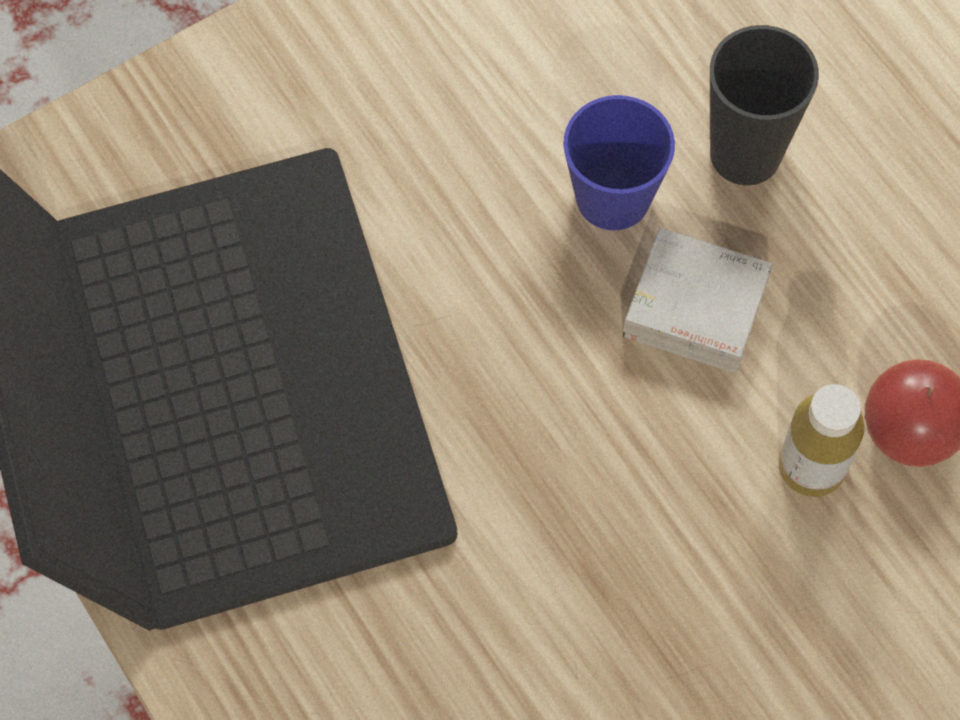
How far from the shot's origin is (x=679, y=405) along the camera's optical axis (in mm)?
1387

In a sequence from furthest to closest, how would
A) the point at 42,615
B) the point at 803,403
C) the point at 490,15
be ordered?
the point at 42,615 > the point at 490,15 > the point at 803,403

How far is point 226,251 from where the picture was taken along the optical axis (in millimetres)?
1420

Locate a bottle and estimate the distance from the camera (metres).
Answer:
[822, 441], 1.288 metres

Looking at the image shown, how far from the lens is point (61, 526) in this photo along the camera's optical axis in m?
1.21

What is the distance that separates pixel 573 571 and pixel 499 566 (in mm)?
48

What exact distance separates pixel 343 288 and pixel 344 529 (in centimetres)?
17.2

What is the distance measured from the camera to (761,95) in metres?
1.44

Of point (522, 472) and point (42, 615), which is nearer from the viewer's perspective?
point (522, 472)

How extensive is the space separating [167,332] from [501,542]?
0.27 meters

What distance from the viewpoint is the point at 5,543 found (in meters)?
2.10

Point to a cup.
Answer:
(617, 159)

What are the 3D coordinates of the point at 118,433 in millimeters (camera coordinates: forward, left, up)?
(1369, 239, -49)

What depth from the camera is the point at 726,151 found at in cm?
141.3

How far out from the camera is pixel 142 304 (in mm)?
1406

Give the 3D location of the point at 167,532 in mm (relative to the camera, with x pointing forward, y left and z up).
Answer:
(1341, 202, -112)

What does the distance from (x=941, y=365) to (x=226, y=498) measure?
471 mm

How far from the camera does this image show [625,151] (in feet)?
4.72

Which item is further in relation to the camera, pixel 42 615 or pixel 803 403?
pixel 42 615
